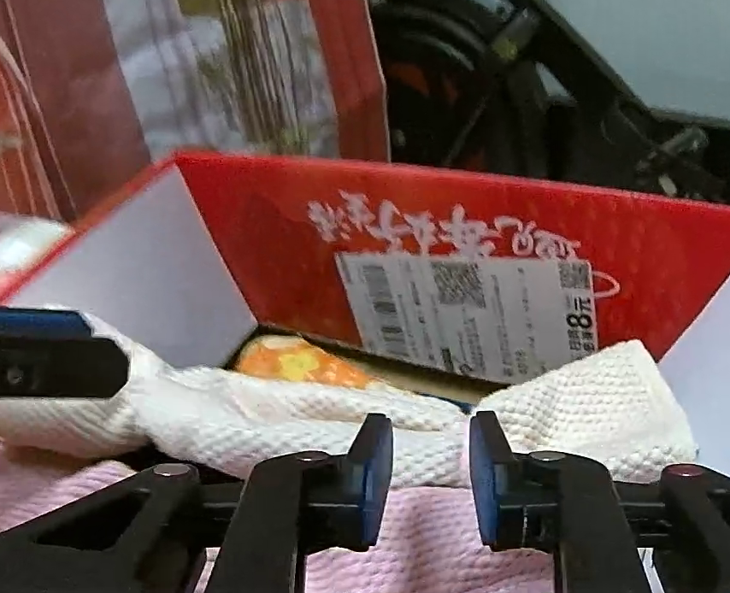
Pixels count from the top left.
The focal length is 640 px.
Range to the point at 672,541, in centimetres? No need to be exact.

Around 7 centimetres.

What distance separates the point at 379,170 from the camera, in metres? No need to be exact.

The point at 379,170 sits about 0.29 metres away.

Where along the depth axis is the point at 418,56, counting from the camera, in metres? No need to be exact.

Roughly 0.99 metres.

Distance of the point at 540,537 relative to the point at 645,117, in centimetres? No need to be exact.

70 centimetres

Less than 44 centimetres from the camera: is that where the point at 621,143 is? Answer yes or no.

No

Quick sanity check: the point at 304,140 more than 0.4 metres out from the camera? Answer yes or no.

Yes

